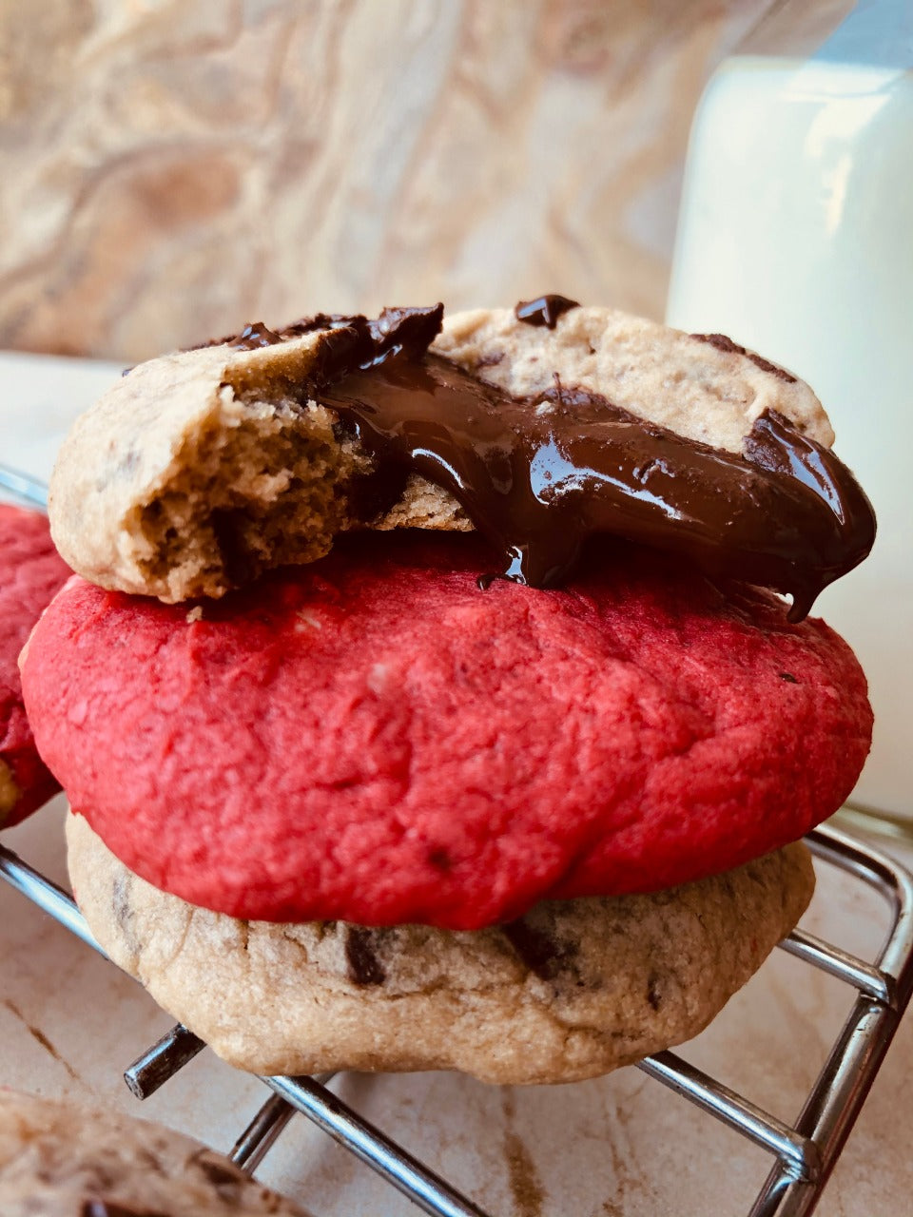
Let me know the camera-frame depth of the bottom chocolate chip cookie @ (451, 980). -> Approx. 15.5 centimetres
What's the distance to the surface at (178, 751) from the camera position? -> Approx. 14.2 centimetres
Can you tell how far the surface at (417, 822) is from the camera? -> Approx. 13.8 centimetres
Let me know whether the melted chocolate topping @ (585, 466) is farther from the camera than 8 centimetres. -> Yes
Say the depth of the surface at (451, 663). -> Approx. 14.6 centimetres
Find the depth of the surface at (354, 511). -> Approx. 15.2 centimetres
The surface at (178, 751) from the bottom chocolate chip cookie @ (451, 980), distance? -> Approx. 3.6 centimetres
